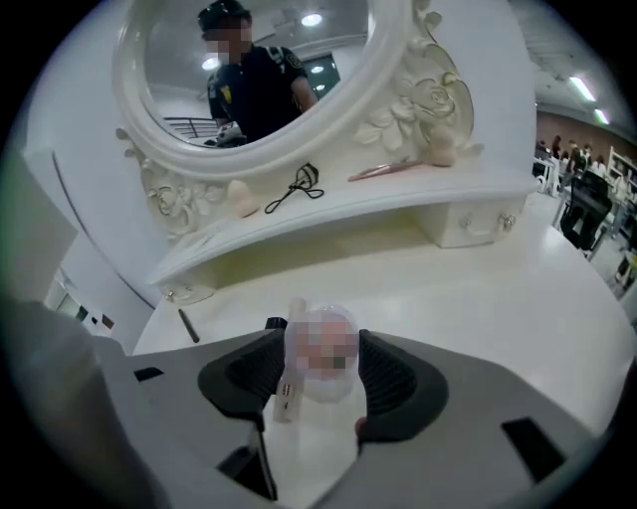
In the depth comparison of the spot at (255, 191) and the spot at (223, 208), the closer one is the spot at (255, 191).
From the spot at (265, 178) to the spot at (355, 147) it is fifteen centimetres.
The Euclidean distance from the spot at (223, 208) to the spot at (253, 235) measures sixteen centimetres.
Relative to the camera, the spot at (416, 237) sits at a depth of twenty centimetres.
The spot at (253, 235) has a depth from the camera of sixteen centimetres.
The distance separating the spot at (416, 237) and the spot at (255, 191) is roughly twenty-six centimetres.
